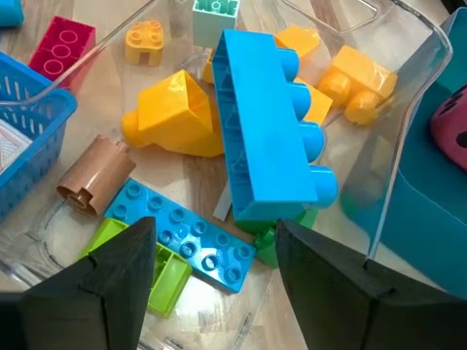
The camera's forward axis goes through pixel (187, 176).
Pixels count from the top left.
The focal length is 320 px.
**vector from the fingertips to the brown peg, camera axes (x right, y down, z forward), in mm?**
(-65, -18, 75)

